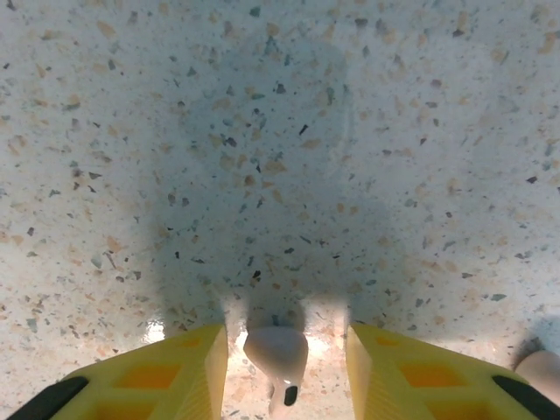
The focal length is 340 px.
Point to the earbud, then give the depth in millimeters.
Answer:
(275, 348), 84 millimeters

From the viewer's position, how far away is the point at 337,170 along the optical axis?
0.263 feet

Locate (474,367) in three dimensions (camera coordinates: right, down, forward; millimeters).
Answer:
(37, 30, 66)

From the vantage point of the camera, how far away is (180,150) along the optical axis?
0.257 ft

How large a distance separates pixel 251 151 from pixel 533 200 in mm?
70

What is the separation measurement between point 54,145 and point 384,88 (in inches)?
2.97

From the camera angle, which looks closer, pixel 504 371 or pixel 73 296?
pixel 504 371

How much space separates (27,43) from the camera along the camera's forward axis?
0.233 feet

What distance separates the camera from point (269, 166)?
0.261 feet

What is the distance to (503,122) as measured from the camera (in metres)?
0.077

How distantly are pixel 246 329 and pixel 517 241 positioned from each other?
2.92 inches

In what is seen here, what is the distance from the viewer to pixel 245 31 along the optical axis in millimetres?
71

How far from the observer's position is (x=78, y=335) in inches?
3.67

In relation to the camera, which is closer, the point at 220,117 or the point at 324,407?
the point at 220,117

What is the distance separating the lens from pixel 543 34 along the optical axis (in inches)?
2.83

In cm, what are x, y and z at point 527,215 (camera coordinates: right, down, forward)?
(6.1, 0.1, 8.4)

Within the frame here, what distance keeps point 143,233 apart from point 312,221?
0.137ft
